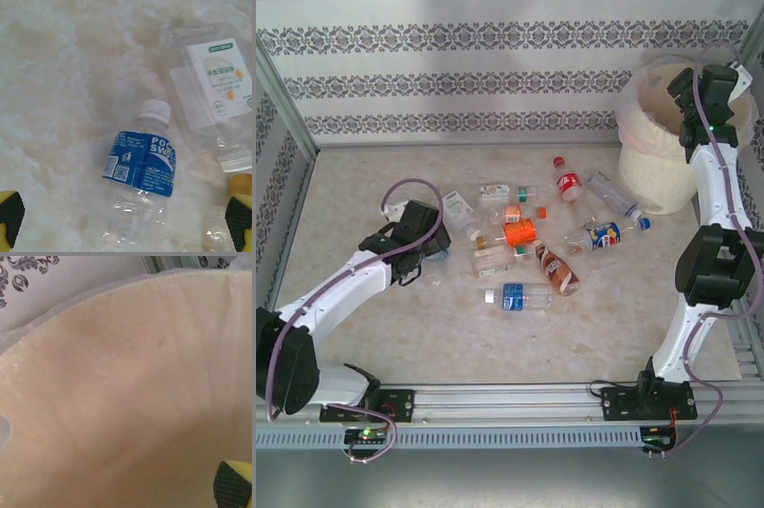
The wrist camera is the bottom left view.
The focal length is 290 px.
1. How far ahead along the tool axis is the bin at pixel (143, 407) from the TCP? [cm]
The bin at pixel (143, 407): 14.8 centimetres.
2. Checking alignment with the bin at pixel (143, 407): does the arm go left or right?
The answer is right.
